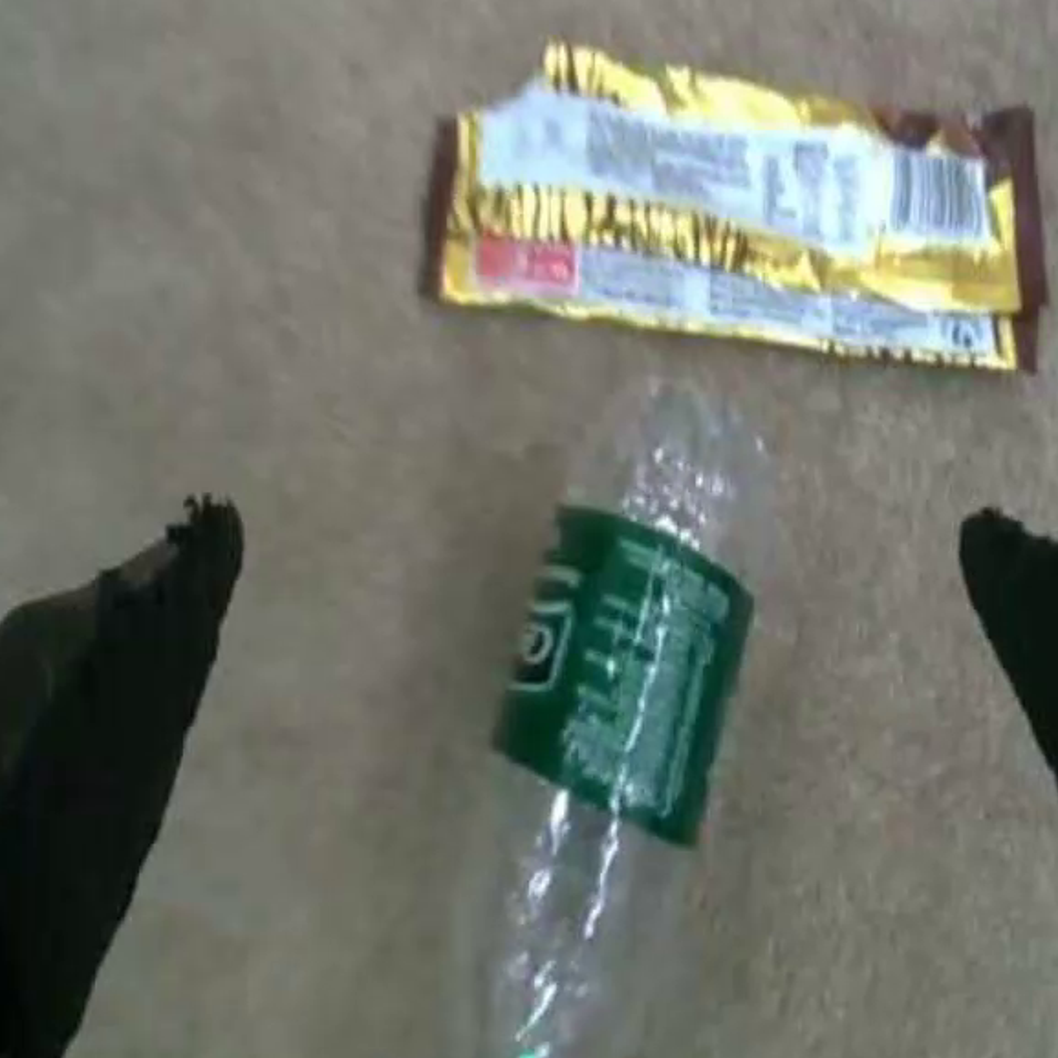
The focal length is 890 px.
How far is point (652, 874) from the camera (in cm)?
23.8
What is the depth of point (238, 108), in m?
0.319
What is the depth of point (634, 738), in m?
0.232
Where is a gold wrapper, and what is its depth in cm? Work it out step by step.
Location: (734, 231)
Edge pixels: (451, 166), (1026, 240)
Span in the image = √((1026 - 451)² + (240 - 166)²) = 580 px
Actual span ≈ 21.0 cm
Distance = focal length × actual span / span in the image = 890 × 21.0 / 580 = 32.2 cm
